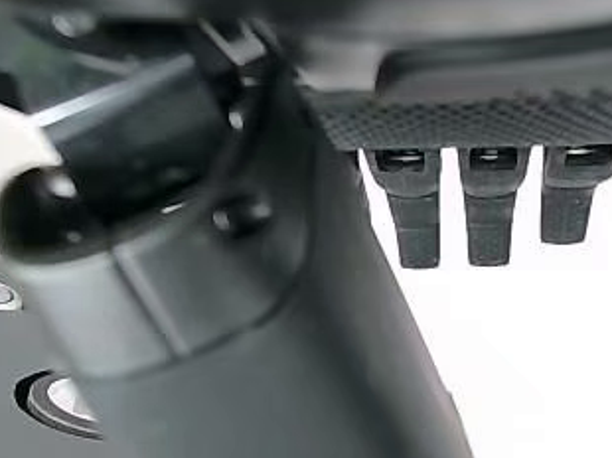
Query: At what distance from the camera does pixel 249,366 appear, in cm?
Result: Approximately 6.2 centimetres.
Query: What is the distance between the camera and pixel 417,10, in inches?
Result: Approximately 2.2 inches.
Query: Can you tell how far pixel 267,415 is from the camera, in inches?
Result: Approximately 2.5 inches.
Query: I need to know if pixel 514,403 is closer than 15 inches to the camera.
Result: No.
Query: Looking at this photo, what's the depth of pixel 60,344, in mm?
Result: Approximately 64 millimetres.
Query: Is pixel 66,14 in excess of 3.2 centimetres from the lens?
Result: Yes.
